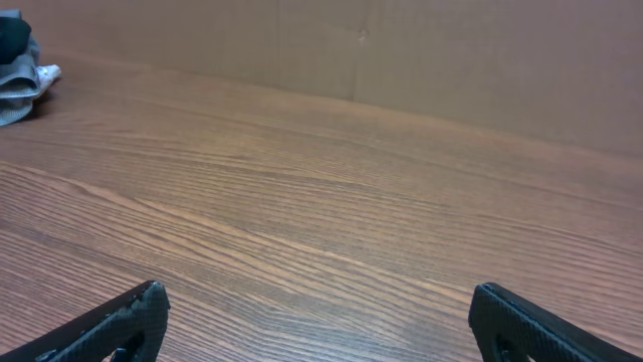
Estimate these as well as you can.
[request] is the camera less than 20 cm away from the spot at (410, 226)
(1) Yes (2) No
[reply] 2
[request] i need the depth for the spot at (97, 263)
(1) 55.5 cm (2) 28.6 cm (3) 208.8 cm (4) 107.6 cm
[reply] 2
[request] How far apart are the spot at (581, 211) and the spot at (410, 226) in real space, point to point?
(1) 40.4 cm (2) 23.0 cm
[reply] 2
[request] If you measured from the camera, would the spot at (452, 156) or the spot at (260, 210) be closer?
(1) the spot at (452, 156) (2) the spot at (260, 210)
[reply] 2
